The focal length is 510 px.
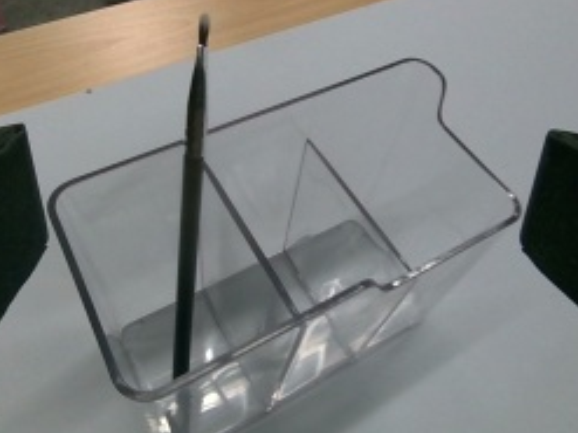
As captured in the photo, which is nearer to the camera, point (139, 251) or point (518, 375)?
point (139, 251)

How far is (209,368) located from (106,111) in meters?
0.214

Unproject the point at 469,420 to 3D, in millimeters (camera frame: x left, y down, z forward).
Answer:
(-72, 81, 211)

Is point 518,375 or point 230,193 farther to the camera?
point 518,375

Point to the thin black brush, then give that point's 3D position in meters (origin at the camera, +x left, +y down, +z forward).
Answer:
[190,207], at (0.029, -0.003, 0.147)

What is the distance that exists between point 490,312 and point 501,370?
1.04 inches

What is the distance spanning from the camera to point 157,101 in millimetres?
289

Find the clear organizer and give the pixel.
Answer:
[286, 265]

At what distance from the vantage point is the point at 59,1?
135.1 cm

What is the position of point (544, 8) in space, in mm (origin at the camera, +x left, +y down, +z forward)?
(-188, -154, 379)

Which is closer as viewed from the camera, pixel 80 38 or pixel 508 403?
pixel 508 403

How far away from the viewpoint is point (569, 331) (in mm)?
238

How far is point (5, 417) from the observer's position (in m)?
0.189

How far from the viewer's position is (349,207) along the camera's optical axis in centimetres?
17.4

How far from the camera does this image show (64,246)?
12.4 centimetres

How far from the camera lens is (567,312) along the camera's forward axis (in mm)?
244

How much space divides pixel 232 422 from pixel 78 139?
0.550 ft

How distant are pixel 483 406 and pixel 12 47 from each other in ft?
1.143

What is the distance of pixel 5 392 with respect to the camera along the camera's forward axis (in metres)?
0.194
